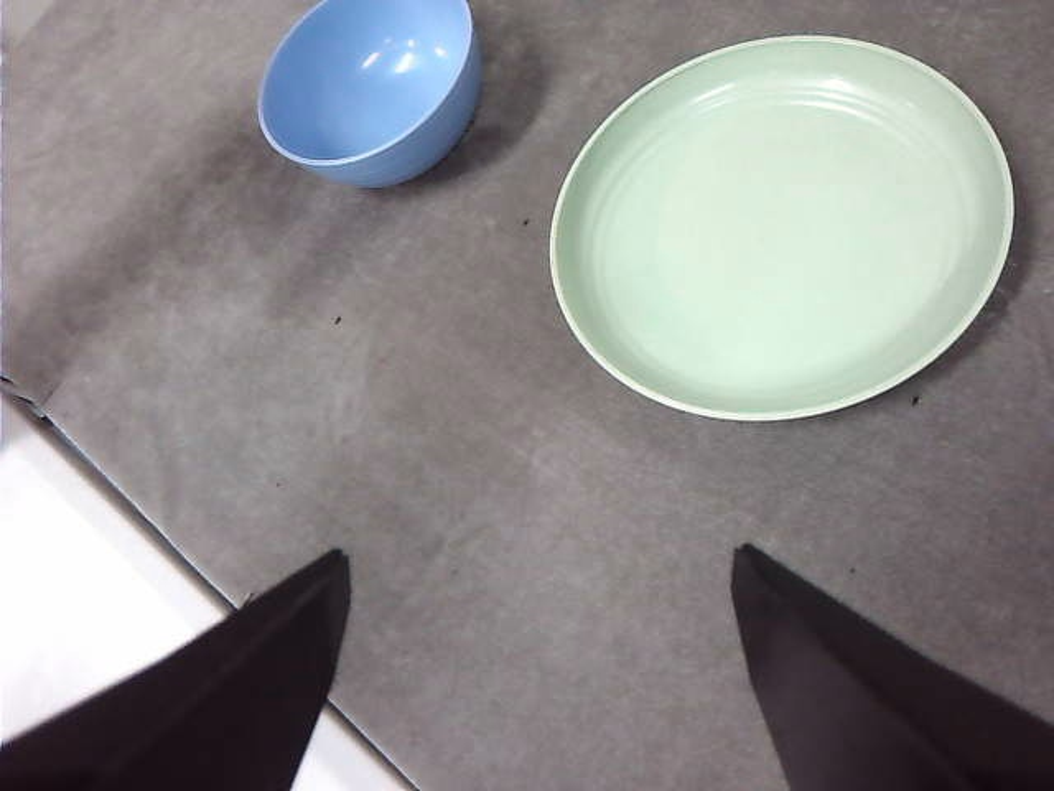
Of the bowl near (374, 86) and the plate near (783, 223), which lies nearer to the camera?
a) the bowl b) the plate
b) the plate
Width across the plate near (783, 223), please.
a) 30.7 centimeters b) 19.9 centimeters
b) 19.9 centimeters
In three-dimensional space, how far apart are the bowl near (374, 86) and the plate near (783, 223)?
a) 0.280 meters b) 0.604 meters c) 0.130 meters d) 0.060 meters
a) 0.280 meters
